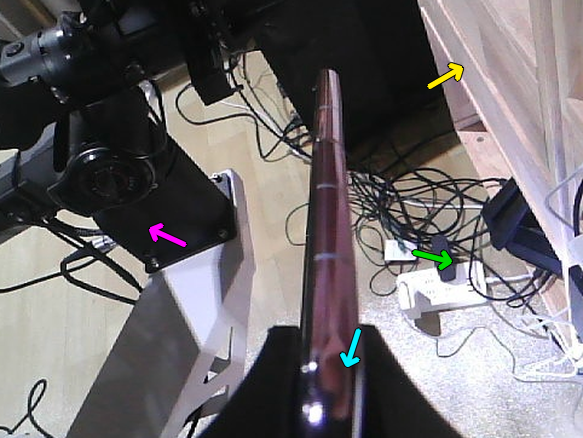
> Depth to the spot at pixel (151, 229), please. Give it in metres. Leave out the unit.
0.541
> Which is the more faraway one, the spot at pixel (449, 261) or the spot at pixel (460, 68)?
spot at pixel (449, 261)
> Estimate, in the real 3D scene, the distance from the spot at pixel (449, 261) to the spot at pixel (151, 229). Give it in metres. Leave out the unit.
0.818
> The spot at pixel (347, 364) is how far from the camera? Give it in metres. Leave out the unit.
0.096
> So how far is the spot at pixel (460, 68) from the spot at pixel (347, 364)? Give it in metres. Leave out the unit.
0.885
